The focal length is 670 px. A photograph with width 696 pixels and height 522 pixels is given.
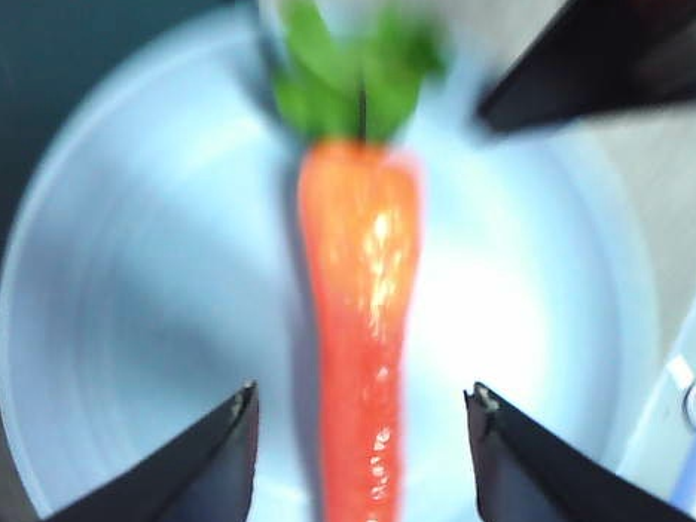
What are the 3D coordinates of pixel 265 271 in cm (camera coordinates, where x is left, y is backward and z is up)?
(3.2, -26.5, -0.4)

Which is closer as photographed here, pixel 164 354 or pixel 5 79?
pixel 164 354

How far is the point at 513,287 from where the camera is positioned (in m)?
0.283

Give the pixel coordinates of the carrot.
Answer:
(362,405)

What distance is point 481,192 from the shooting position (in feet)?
0.995

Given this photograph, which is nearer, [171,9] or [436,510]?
[436,510]

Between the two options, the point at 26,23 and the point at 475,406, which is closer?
the point at 475,406

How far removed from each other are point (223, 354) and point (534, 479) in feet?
0.576

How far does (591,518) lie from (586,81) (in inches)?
5.12

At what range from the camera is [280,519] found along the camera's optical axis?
24.3cm

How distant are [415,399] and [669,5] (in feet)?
0.534

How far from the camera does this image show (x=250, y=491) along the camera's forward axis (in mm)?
120

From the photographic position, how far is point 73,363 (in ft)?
0.825

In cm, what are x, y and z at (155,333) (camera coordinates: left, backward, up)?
(7.2, -25.6, -2.7)

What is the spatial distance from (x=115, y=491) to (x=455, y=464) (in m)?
0.190

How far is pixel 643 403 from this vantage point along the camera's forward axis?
0.295m

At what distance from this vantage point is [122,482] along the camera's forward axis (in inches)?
3.64

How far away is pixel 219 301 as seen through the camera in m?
0.260
